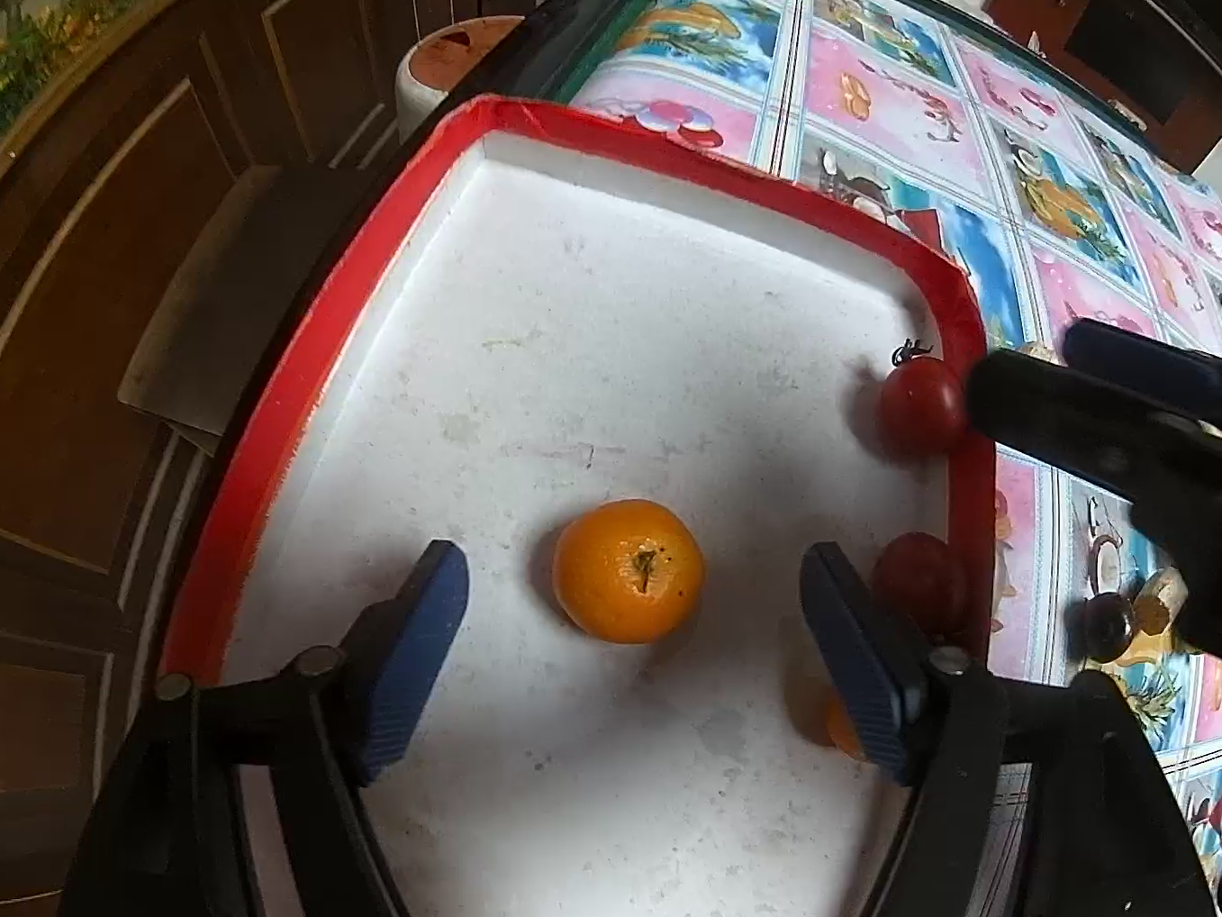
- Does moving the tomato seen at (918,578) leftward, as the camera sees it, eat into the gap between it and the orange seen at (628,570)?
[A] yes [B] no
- [A]
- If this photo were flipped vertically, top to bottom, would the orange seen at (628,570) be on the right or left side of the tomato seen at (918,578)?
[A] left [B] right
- [A]
